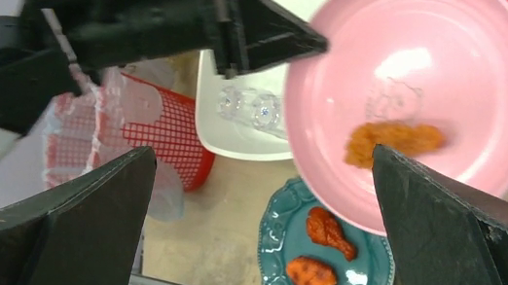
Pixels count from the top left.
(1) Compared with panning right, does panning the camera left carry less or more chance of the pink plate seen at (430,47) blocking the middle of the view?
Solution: less
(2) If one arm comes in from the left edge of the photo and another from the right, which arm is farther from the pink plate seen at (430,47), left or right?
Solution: left
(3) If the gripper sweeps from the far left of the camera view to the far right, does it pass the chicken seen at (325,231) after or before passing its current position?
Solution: after
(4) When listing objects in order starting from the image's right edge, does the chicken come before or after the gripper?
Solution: before
